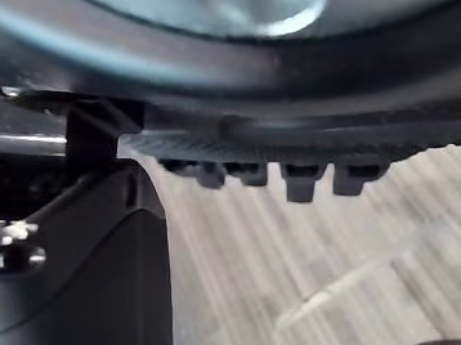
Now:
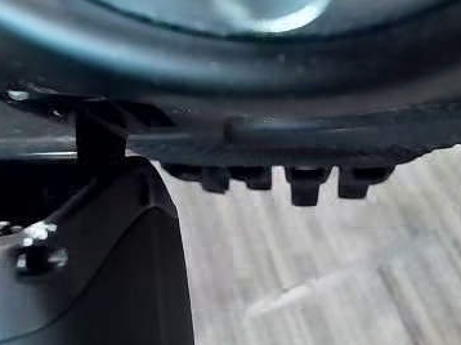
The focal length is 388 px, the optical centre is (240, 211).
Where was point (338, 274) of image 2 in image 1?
[351, 274]
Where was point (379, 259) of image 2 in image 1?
[389, 253]
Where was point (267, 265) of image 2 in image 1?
[284, 277]
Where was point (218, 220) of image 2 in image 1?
[232, 243]
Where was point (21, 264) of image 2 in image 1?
moved
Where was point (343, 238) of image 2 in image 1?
[350, 239]
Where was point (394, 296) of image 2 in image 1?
[410, 286]
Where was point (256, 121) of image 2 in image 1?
on the gripper
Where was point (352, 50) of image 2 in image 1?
on the gripper
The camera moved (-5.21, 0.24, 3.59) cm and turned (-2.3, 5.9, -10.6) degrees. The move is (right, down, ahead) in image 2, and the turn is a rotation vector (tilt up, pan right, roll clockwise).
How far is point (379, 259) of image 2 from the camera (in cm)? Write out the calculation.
Match in image 1: (389, 253)
Lens distortion: small
Without the rotation = (389, 253) rotated by (2.3, -5.9, 10.6) degrees = (336, 258)
Shift in x = 336 − 379 = -43 px
Pixels from centre = 336 − 240 = 96 px
Depth = (focal length × move right − pixels from centre × move ahead) / shift = (388 × (-5.21) − 96 × 3.59) / (-43) = (-2021.48 − 344.64) / (-43) = -2366.12 / (-43) = 55.0 cm
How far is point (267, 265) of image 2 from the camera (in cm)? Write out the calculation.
Match in image 1: (284, 277)
Lens distortion: small
Without the rotation = (284, 277) rotated by (2.3, -5.9, 10.6) degrees = (233, 264)
Shift in x = 233 − 267 = -34 px
Pixels from centre = 233 − 240 = -7 px
Depth = (focal length × move right − pixels from centre × move ahead) / shift = (388 × (-5.21) − (-7) × 3.59) / (-34) = (-2021.48 − (-25.13)) / (-34) = -1996.35 / (-34) = 58.7 cm
